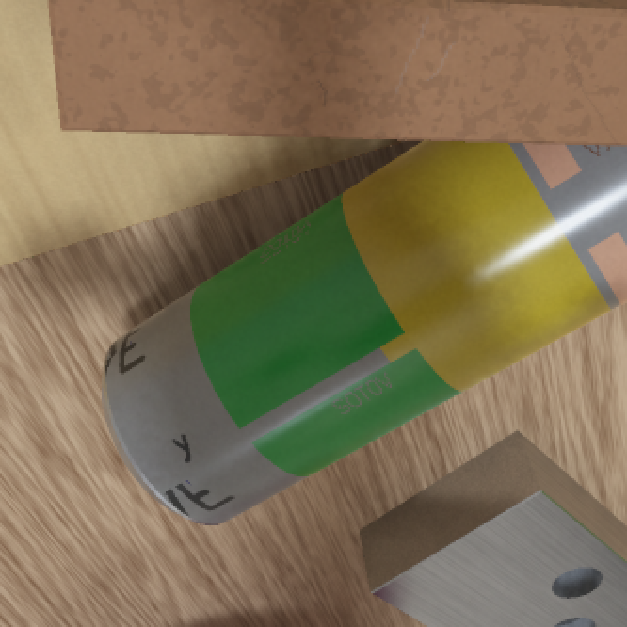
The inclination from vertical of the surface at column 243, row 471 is 90 deg.
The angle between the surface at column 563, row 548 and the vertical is 90 deg.
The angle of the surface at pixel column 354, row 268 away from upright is 32 deg.
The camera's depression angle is 51 deg.
